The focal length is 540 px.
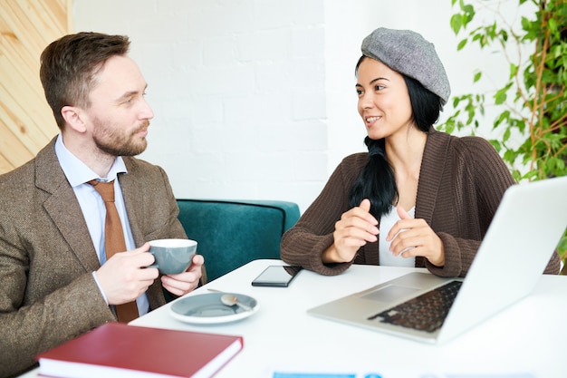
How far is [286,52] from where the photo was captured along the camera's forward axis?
2018 mm

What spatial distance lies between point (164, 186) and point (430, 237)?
2.96 feet

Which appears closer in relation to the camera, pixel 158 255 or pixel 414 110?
pixel 158 255

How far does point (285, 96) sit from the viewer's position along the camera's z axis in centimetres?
204

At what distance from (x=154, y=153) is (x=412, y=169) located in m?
1.17

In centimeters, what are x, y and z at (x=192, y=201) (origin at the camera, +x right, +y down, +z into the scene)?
(-33, 5, 197)

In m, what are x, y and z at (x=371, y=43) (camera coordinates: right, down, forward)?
(0.25, -0.41, 1.54)

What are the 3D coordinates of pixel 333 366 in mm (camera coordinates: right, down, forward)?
(67, 237, 717)

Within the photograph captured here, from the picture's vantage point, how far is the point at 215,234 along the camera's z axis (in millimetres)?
1881

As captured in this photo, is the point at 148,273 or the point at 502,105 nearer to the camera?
the point at 148,273

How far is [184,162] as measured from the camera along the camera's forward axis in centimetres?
227

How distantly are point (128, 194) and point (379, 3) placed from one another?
5.41 ft

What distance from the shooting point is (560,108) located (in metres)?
2.43

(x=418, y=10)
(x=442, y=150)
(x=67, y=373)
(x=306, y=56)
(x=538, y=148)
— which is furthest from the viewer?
(x=418, y=10)

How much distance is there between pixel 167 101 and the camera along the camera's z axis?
226cm

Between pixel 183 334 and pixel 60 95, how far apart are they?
975mm

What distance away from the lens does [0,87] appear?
2.14 metres

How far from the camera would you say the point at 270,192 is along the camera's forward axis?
212cm

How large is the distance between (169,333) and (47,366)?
0.17 m

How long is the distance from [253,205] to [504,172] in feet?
2.69

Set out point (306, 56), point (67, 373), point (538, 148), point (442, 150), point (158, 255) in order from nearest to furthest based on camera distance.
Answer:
point (67, 373) < point (158, 255) < point (442, 150) < point (306, 56) < point (538, 148)

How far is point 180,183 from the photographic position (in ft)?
7.48

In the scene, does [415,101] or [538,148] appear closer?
[415,101]
